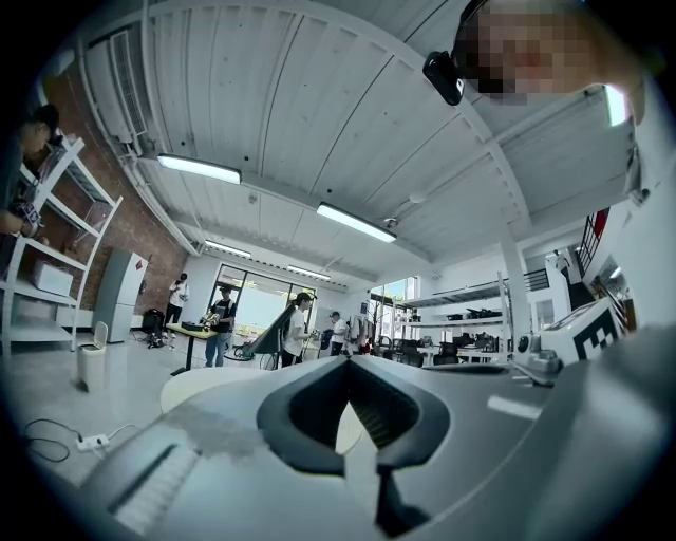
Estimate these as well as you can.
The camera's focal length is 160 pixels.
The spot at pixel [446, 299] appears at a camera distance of 2.19 m.
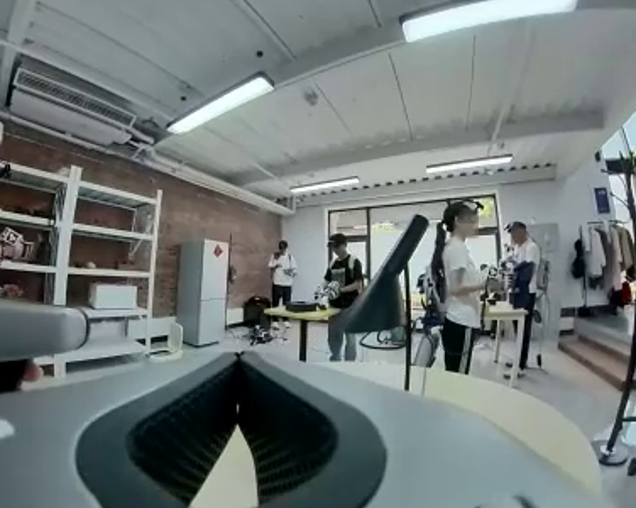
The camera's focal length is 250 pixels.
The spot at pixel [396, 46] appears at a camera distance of 1.39 m.
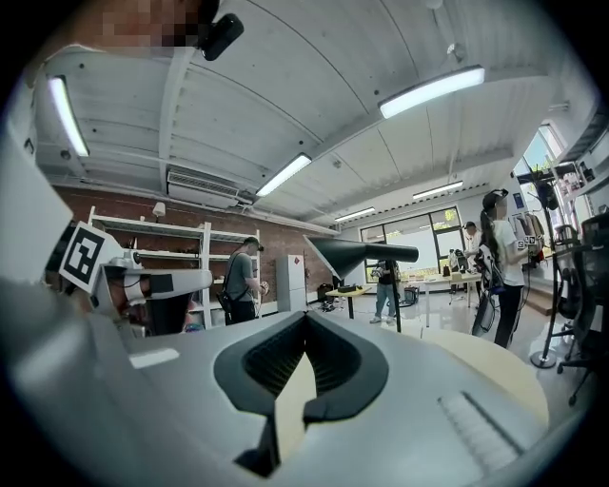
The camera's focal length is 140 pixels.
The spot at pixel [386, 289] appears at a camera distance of 2.26 m.
